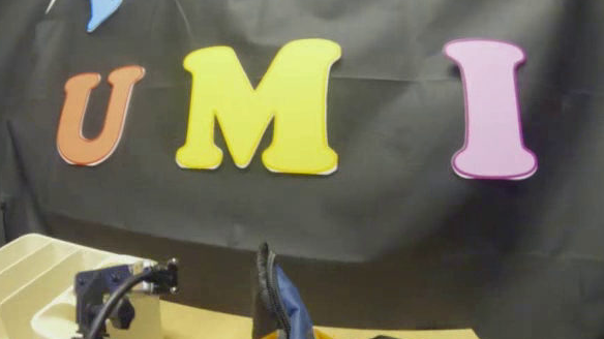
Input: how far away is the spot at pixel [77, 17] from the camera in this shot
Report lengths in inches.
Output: 35.0 in or so.
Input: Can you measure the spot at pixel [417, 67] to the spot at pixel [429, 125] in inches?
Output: Roughly 5.3 in.
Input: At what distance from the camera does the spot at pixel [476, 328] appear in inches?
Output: Maybe 22.5 in.
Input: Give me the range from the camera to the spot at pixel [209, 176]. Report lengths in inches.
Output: It's about 27.5 in away.
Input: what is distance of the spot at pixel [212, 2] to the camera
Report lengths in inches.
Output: Close to 29.4 in.
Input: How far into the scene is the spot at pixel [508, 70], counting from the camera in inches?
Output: 20.4 in, roughly.
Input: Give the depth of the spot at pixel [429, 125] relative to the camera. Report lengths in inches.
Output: Roughly 22.4 in from the viewpoint.
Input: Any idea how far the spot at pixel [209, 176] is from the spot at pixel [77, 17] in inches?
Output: I get 35.5 in.
